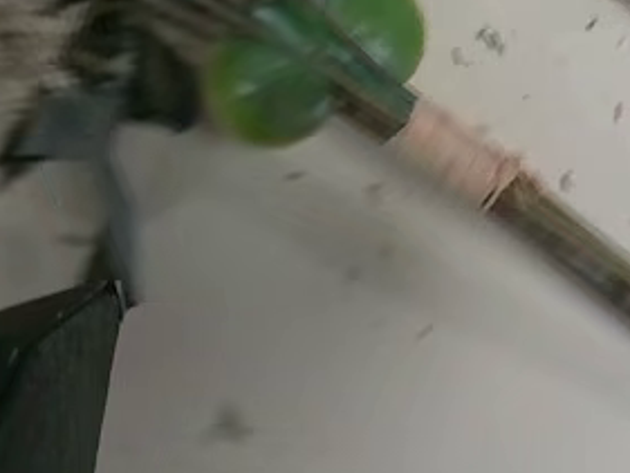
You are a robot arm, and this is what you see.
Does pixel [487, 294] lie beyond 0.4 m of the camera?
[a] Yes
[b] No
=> [b]
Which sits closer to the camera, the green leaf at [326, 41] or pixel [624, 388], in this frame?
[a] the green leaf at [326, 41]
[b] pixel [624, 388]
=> [a]
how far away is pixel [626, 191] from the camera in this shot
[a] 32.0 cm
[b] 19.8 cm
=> [b]
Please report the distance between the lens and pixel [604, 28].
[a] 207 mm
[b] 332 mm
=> [a]
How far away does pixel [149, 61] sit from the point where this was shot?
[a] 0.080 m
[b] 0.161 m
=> [b]
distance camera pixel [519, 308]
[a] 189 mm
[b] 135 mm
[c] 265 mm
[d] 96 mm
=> [a]
